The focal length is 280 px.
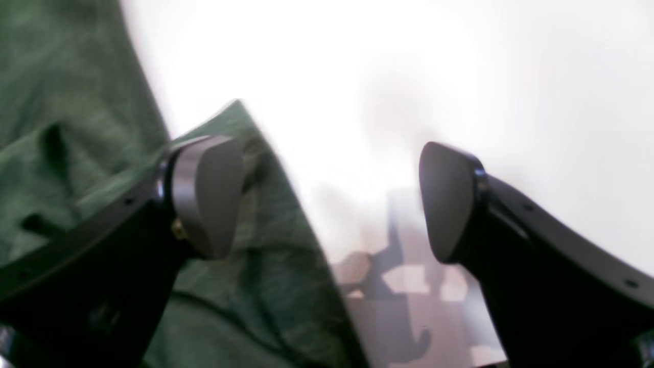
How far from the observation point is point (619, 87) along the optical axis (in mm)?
134

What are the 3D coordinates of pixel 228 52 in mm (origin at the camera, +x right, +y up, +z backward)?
(-52, 69, -146)

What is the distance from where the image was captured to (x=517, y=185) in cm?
14.1

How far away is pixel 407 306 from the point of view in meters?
0.153

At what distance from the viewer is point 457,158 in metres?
0.077

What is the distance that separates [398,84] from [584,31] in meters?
0.092

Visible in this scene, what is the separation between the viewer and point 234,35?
0.145 m

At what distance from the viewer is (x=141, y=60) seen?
15.0 cm

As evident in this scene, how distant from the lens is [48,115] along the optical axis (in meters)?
0.154

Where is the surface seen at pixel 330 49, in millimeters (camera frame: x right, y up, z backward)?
(2, 69, -143)

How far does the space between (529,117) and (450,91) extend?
0.134 feet

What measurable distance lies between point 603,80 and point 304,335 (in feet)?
0.654

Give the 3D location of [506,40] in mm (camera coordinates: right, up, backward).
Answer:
(87, 70, -136)

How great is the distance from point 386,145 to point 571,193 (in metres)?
0.096

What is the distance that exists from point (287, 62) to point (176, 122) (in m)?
0.068

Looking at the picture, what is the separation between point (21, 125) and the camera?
0.158 m

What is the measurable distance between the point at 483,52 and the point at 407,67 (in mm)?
37

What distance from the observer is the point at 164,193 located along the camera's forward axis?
68 mm
